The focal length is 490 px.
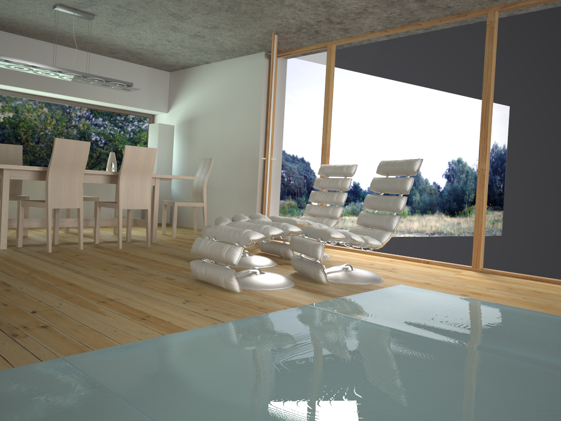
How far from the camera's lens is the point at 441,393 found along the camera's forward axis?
5.54 feet

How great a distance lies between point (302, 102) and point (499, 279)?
18.4m

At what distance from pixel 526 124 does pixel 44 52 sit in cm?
587

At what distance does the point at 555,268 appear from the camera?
4094 millimetres

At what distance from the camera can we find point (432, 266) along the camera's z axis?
4.73m

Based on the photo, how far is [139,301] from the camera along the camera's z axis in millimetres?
2740

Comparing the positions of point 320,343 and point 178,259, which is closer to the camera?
point 320,343

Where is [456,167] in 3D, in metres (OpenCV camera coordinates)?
(1.71, -0.28, 4.70)

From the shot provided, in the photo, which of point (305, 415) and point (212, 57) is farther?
point (212, 57)

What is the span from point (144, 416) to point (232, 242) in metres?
1.86

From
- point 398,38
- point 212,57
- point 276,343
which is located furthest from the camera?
point 212,57

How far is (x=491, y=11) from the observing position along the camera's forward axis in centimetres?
449

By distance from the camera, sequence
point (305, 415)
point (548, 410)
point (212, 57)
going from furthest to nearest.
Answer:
point (212, 57) → point (548, 410) → point (305, 415)

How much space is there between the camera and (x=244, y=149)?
21.6 feet

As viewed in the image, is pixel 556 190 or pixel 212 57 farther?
pixel 212 57

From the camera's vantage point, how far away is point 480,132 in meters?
4.53

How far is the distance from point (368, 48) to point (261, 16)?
127cm

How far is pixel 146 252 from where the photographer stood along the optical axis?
4586 millimetres

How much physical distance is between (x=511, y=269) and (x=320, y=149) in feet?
60.2

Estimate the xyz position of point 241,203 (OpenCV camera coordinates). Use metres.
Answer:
(-0.53, 0.10, 6.60)

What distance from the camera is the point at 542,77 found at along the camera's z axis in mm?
4201

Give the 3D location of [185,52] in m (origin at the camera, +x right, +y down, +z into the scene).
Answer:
(-1.30, -1.95, 6.63)

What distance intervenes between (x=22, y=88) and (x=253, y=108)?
9.82 ft
